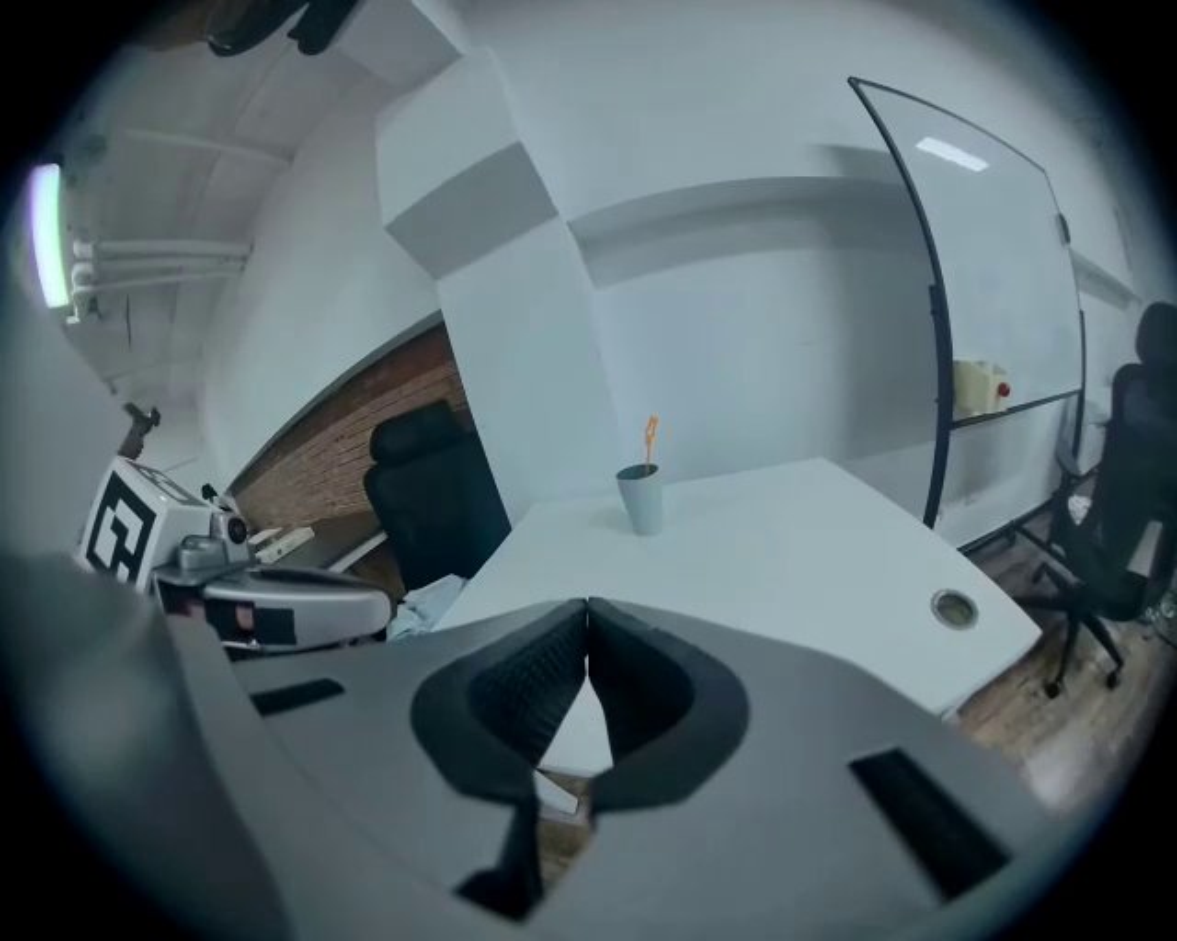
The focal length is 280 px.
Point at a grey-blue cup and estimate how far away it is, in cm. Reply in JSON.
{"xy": [639, 487], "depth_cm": 45.7}
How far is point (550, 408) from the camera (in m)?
0.696
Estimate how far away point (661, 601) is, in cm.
34.2
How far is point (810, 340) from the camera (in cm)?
63.5
